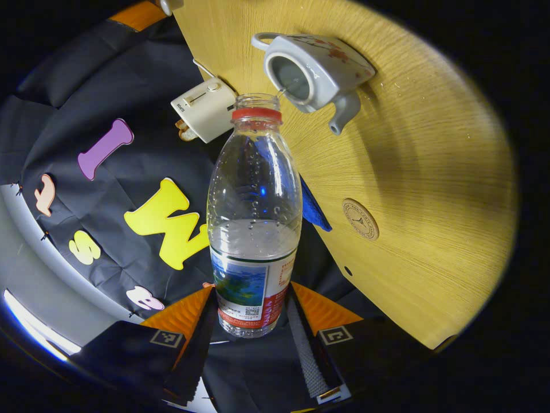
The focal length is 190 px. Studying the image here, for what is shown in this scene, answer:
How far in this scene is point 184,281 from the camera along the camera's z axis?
67.6cm

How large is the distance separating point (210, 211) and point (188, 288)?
80.1 centimetres

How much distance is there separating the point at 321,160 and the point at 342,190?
0.260ft

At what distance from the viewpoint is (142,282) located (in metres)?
0.63

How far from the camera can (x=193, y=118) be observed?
33.2cm

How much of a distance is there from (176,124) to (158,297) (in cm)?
90.0

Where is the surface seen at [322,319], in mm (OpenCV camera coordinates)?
(31, 76, 88)

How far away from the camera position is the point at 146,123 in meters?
0.49

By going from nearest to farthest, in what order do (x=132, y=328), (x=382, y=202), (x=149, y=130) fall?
(x=132, y=328) → (x=382, y=202) → (x=149, y=130)

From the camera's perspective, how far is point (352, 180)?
300 mm

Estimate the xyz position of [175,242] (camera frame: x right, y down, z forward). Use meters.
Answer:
(-0.379, 0.157, 0.615)

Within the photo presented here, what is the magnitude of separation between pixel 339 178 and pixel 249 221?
0.29m

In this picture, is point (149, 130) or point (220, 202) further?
point (149, 130)

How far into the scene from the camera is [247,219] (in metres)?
0.09

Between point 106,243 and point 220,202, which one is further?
point 106,243

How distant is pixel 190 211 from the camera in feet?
1.98

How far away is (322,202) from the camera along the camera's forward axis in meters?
0.49

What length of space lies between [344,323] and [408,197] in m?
0.20

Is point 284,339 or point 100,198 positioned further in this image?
point 284,339

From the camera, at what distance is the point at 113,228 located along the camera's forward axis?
0.56 metres

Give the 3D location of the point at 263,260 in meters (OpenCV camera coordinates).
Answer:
(-0.006, 0.033, 0.096)

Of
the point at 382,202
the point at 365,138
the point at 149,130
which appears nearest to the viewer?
the point at 365,138

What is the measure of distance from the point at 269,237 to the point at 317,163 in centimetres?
31.9
